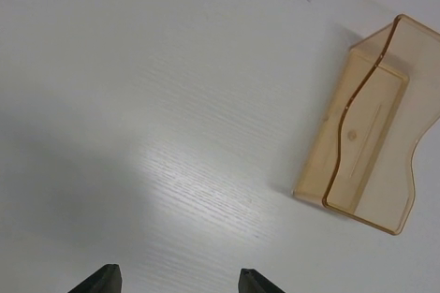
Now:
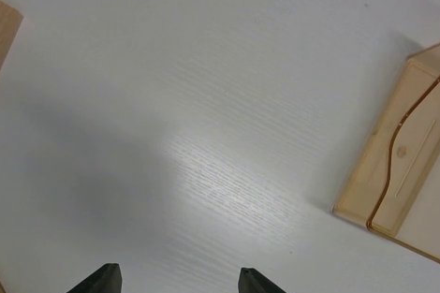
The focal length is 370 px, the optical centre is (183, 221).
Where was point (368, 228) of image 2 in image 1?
[325, 207]
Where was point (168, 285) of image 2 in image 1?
[141, 275]
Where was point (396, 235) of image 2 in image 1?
[354, 212]
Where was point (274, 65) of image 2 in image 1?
[228, 59]
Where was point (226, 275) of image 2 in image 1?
[196, 263]
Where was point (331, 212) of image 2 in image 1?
[292, 195]
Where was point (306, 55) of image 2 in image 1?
[257, 49]
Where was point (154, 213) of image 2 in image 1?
[123, 206]
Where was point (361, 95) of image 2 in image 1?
[311, 83]
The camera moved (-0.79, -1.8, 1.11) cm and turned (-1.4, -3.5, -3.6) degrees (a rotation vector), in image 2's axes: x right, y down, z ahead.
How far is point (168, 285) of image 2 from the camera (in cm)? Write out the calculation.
Same point in image 1: (141, 275)
Lens distortion: small
With the camera's turn undone = (141, 275) rotated by (1.4, 3.5, 3.6) degrees = (161, 264)
Parallax in y = 264 − 285 = -21 px
Pixels from centre = 264 − 221 = 43 px
Depth = (focal length × move down − pixels from centre × move ahead) / parallax = (370 × (-1.8) − 43 × 1.11) / (-21) = (-666 − 47.73) / (-21) = -713.73 / (-21) = 34.0 cm
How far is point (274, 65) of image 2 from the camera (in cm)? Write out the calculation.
Same point in image 1: (228, 59)
Lens distortion: small
With the camera's turn undone = (228, 59) rotated by (1.4, 3.5, 3.6) degrees = (262, 50)
Parallax in y = 50 − 65 = -15 px
Pixels from centre = 50 − 221 = -171 px
Depth = (focal length × move down − pixels from centre × move ahead) / parallax = (370 × (-1.8) − (-171) × 1.11) / (-15) = (-666 − (-189.81)) / (-15) = -476.19 / (-15) = 31.7 cm
